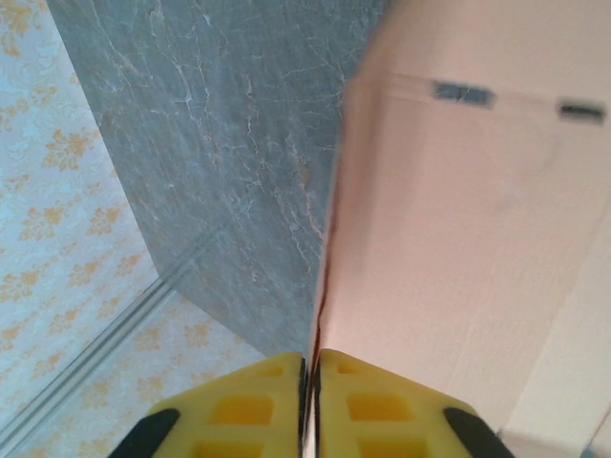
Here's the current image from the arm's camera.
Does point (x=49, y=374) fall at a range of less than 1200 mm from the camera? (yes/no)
Yes.

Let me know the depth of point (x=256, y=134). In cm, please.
It's about 26.1 cm away.

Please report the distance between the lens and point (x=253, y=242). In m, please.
That's 0.383 m.

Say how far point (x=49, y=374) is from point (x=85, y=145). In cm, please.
43.9 cm or so.

